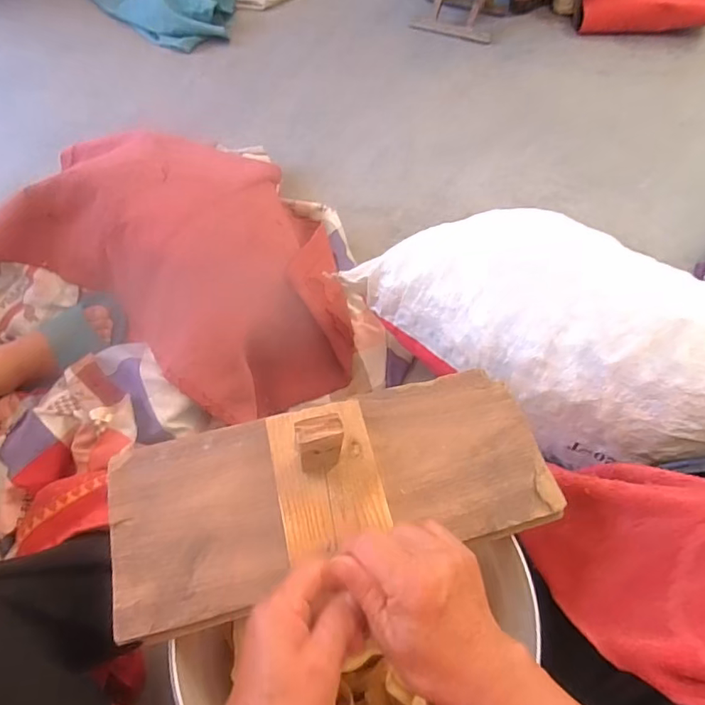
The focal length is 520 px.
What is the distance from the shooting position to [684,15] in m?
1.45

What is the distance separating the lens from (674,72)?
1.46m

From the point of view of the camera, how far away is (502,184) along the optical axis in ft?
3.81

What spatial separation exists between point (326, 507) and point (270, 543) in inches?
2.23

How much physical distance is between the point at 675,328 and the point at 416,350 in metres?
0.33

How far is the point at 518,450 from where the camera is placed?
49.0 cm

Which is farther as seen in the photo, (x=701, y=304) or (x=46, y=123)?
(x=46, y=123)

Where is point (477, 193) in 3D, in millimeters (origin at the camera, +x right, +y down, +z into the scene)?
(273, -345, 1129)

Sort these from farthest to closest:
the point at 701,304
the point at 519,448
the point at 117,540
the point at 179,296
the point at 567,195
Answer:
the point at 567,195, the point at 179,296, the point at 701,304, the point at 519,448, the point at 117,540

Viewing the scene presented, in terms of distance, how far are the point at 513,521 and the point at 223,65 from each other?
137.7cm

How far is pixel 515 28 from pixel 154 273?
1341 mm

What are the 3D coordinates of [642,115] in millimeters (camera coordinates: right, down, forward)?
(756, -617, 1353)

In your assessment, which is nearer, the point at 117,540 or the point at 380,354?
the point at 117,540

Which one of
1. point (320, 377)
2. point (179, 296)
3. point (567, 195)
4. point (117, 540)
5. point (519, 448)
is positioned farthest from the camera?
point (567, 195)

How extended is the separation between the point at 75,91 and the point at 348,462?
1.30 meters

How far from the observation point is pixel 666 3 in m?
1.45

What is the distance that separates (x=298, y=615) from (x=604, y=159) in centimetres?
128.2

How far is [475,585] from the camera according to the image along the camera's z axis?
0.33 metres

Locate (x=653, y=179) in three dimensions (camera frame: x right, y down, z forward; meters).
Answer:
(0.693, -0.398, 1.196)

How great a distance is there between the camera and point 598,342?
618 millimetres

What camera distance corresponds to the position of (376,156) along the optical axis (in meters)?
1.18

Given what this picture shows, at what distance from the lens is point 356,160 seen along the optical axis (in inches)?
46.12
